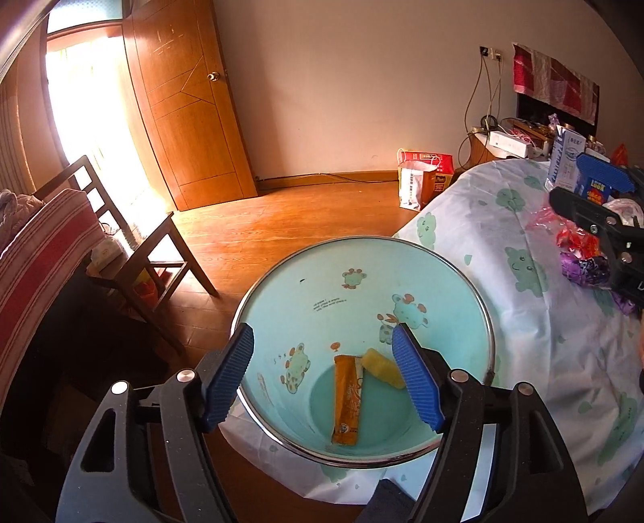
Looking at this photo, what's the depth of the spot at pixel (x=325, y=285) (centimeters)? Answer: 30.0 cm.
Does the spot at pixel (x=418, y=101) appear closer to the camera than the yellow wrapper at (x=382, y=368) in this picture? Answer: No.
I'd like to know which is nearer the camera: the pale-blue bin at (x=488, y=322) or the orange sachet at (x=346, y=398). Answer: The pale-blue bin.
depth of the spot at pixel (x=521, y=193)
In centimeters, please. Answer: 27.8 cm.
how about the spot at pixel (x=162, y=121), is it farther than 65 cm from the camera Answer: Yes.
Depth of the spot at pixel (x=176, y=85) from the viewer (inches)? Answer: 45.1 in.
